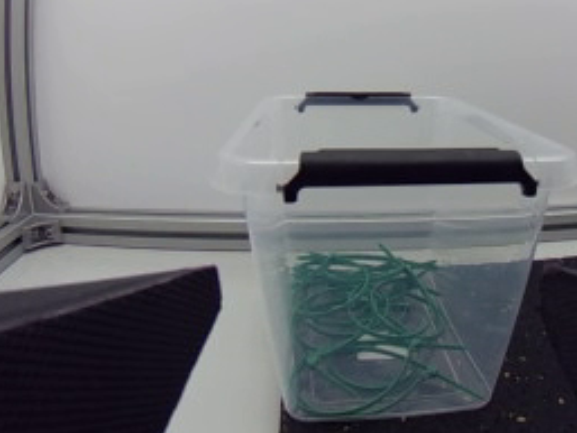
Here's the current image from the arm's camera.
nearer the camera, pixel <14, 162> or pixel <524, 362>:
Pixel <524, 362>
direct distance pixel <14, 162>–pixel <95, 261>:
7.1 inches
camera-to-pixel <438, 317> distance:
10.7 inches
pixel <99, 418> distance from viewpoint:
2.8 inches
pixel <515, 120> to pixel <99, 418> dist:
24.6 inches
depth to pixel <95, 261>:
23.0 inches
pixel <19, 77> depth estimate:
22.7 inches
